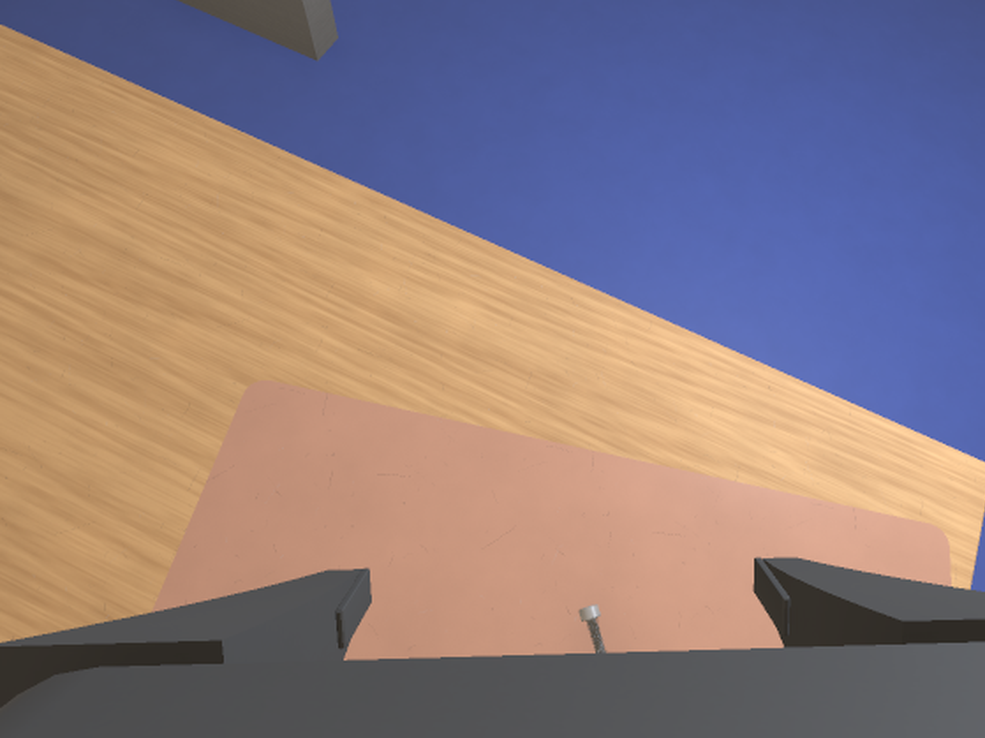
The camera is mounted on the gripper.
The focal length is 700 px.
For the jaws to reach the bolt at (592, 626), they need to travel 2.1 centimetres to the right, 14.9 centimetres down and 26.3 centimetres forward.
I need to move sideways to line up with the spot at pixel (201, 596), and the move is 21.2 centimetres to the left.
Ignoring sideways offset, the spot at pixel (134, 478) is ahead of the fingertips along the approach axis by 29.6 centimetres.
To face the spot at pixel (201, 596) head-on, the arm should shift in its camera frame down.
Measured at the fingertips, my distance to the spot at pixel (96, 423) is 43.3 centimetres.
